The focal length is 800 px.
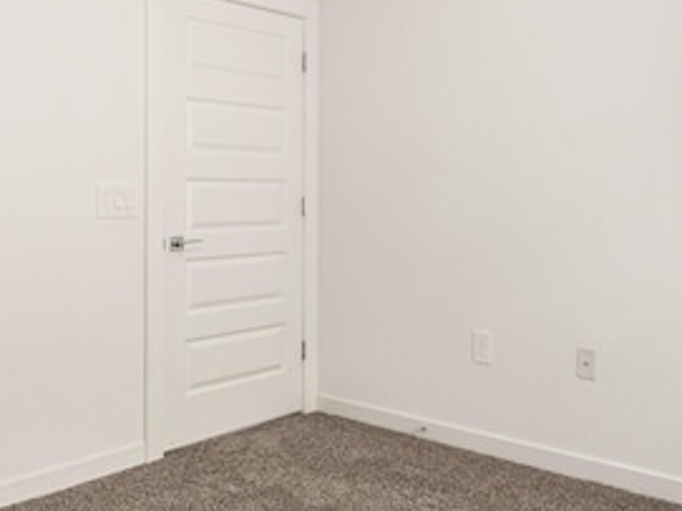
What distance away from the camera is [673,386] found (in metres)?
2.76

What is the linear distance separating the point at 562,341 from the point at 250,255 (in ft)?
4.72

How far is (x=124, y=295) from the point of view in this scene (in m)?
3.22

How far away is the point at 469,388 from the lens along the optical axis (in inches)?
133

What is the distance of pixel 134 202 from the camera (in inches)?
126

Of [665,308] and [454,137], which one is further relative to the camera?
[454,137]

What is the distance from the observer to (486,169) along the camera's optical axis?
127 inches

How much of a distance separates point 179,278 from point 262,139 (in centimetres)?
74

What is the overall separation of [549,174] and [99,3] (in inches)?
72.5

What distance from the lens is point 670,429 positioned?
9.08 ft

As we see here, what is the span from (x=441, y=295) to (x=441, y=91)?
88cm

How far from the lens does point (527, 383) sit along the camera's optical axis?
3169 millimetres

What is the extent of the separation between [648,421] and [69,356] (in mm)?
2116

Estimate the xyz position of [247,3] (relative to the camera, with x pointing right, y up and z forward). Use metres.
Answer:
(-0.41, 1.13, 3.53)

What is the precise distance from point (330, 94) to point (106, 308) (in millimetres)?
1442

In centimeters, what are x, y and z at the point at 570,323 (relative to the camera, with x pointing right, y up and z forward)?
(88, -25, 302)

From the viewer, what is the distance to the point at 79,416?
313cm

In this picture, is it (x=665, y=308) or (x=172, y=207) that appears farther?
(x=172, y=207)

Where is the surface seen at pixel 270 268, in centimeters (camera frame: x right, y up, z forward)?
(-32, -5, 376)

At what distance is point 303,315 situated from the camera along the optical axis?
3937 mm
